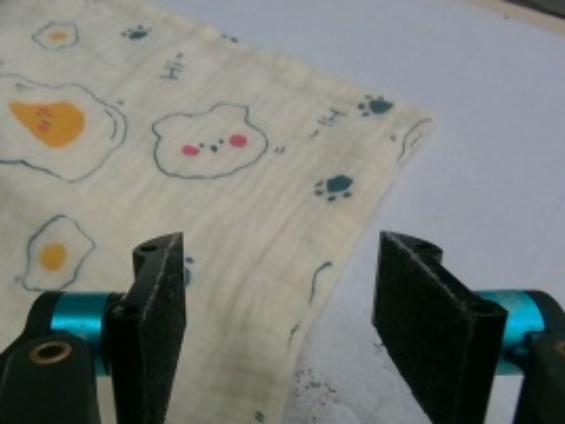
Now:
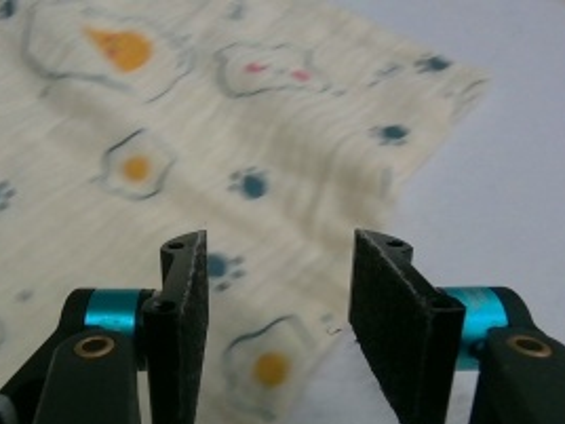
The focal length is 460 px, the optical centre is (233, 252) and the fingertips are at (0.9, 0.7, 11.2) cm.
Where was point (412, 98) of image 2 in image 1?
[357, 143]
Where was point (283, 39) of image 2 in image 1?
[221, 95]
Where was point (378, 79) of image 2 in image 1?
[321, 127]
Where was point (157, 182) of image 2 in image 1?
[75, 270]
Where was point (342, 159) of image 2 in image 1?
[281, 218]
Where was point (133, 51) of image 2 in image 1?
[64, 125]
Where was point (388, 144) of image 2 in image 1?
[331, 197]
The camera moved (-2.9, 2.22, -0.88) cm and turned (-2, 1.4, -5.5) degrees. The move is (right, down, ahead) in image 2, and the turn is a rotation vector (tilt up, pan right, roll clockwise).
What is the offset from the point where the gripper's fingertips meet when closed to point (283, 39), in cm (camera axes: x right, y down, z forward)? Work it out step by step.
In image 1: (221, 95)
Lens distortion: small
Corrected for the turn = (221, 95) rotated by (2, -1.4, 5.5) degrees = (226, 76)
Shift in x = 226 - 283 = -57 px
Pixels from centre = 226 - 233 = -7 px
Depth = (focal length * move right - pixels from centre * move ahead) / shift = (460 * (-2.9) - (-7) * (-0.88)) / (-57) = (-1334 - 6.16) / (-57) = -1340.16 / (-57) = 23.5 cm
Right of the camera = (x - centre x) * depth / focal length = (283 - 233) * 23.5 / 460 = 2.6 cm
Down from the camera = (y - centre y) * depth / focal length = (39 - 252) * 23.5 / 460 = -10.9 cm
From the fingertips = (right, down, depth) - fingertips = (2.6, -10.9, 23.5) - (0.9, 0.7, 11.2) = (1.7, -11.6, 12.3) cm
If I closed now, would that point be between the fingertips? no
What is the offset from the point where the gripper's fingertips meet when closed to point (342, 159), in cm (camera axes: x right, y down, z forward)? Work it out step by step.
In image 1: (281, 218)
Lens distortion: small
Corrected for the turn = (281, 218) rotated by (2, -1.4, 5.5) degrees = (274, 206)
Shift in x = 274 - 342 = -68 px
Pixels from centre = 274 - 233 = 41 px
Depth = (focal length * move right - pixels from centre * move ahead) / shift = (460 * (-2.9) - 41 * (-0.88)) / (-68) = (-1334 - (-36.08)) / (-68) = -1297.92 / (-68) = 19.1 cm
Right of the camera = (x - centre x) * depth / focal length = (342 - 233) * 19.1 / 460 = 4.5 cm
Down from the camera = (y - centre y) * depth / focal length = (159 - 252) * 19.1 / 460 = -3.9 cm
From the fingertips = (right, down, depth) - fingertips = (4.5, -3.9, 19.1) - (0.9, 0.7, 11.2) = (3.6, -4.6, 7.9) cm
If I closed now, would that point be between the fingertips? no
